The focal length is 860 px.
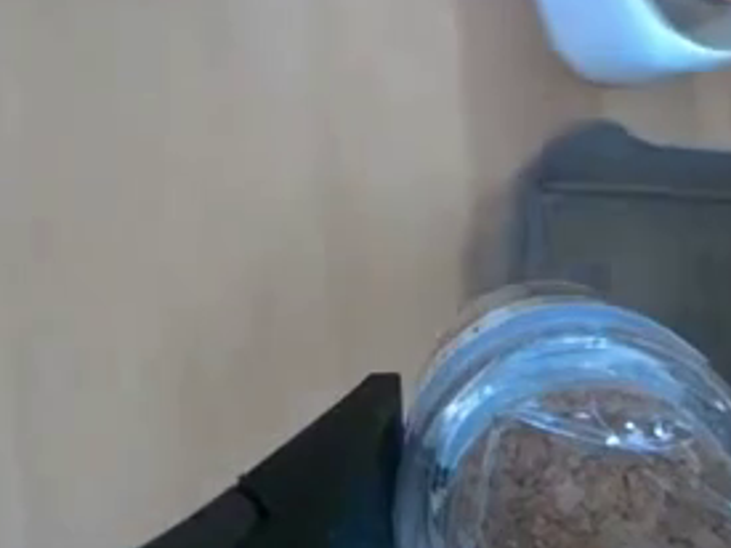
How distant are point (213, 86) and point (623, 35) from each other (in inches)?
4.80

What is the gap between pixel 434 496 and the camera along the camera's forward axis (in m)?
0.083

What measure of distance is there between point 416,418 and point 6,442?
20.4cm

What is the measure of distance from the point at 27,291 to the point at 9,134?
0.045 meters

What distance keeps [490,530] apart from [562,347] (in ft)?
0.069

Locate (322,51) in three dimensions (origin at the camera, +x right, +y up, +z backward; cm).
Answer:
(-1.2, 6.8, -27.0)

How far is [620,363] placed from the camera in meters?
0.087

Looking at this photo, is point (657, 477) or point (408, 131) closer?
point (657, 477)

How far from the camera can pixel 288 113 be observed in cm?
26.9

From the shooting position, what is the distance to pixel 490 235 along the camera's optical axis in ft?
0.903

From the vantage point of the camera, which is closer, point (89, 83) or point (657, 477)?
point (657, 477)

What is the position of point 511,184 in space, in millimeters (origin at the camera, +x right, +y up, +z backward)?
(48, 29, -276)

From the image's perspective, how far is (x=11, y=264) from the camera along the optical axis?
26.3cm

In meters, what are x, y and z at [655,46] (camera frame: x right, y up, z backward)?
(0.073, 0.057, -0.208)

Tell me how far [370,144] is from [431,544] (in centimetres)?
20.2

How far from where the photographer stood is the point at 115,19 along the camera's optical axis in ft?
0.867

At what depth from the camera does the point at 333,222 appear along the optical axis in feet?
0.889

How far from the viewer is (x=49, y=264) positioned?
0.865 feet

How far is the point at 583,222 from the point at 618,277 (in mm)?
22

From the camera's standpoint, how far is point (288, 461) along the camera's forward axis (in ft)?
0.267

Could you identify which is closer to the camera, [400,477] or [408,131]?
[400,477]
